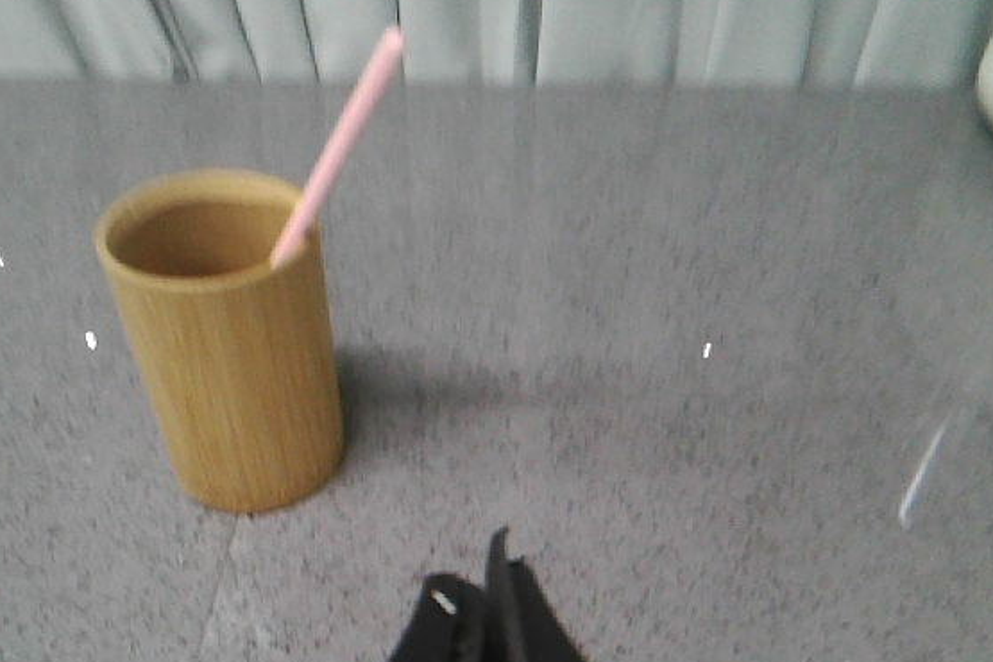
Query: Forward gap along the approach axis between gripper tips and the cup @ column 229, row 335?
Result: approx. 21.4 centimetres
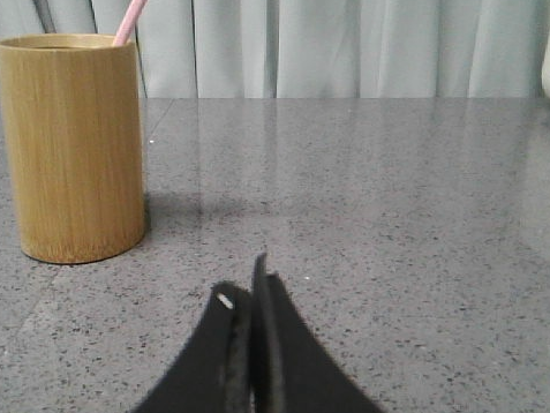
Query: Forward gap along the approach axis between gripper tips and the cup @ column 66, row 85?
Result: approx. 21.0 centimetres
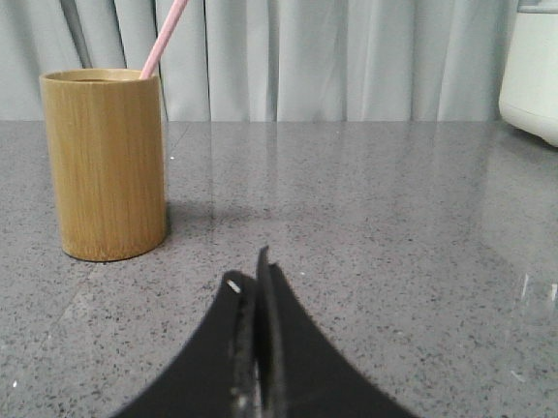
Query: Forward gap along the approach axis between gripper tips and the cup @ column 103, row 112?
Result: approx. 21.0 centimetres
